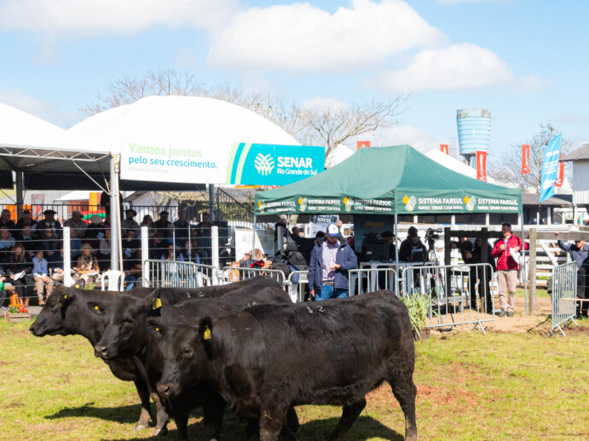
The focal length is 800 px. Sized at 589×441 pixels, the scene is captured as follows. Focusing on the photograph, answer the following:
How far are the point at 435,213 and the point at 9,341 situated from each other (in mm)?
7586

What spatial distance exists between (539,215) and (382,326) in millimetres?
50944

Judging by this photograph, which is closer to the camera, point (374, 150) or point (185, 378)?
point (185, 378)

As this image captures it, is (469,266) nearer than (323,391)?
No

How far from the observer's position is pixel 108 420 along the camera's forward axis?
819cm

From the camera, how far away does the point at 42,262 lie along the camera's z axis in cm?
1606

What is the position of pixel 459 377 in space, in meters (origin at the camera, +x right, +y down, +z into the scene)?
(2.06, 1.97, 9.80)

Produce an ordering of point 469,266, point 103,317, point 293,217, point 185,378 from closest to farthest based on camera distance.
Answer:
1. point 185,378
2. point 103,317
3. point 469,266
4. point 293,217

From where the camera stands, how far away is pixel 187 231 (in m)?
18.4

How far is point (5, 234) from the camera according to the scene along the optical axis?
16.3 metres

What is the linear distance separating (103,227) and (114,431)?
9.94 m

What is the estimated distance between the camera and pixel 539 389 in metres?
9.20

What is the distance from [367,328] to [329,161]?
40051 millimetres

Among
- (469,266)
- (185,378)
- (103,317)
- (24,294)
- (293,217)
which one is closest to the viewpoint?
(185,378)

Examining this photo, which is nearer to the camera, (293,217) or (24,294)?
(24,294)

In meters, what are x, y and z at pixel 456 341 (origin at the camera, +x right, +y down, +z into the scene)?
(2.54, 1.91, 12.31)

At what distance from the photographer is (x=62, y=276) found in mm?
16014

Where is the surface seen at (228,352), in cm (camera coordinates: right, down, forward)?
(-52, 106, 643)

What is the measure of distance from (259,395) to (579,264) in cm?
1065

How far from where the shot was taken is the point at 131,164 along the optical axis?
1729 cm

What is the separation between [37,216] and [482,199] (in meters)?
13.5

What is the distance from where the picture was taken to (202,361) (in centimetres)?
635

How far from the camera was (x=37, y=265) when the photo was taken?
1607 centimetres
